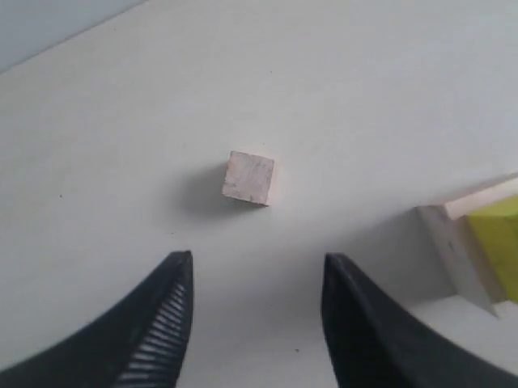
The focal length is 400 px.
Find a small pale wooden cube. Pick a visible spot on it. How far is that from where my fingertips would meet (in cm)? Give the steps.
Where the fingertips would meet: at (262, 282), depth ≈ 12.0 cm
Small pale wooden cube: at (247, 183), depth ≈ 32.5 cm
Forward = object depth - fingertip depth = 32.5 - 12.0 = 20.5 cm
Right of the fingertips ≈ -1.0 cm
Down from the fingertips ≈ -2.5 cm
Straight-line distance = √(forward² + right² + down²) = √(20.5² + (-1.0)² + (-2.5)²) = 20.7 cm
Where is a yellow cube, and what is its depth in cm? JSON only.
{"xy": [494, 222], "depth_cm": 22.3}
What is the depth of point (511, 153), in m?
0.335
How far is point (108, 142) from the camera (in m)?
0.394
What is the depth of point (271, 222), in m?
0.360
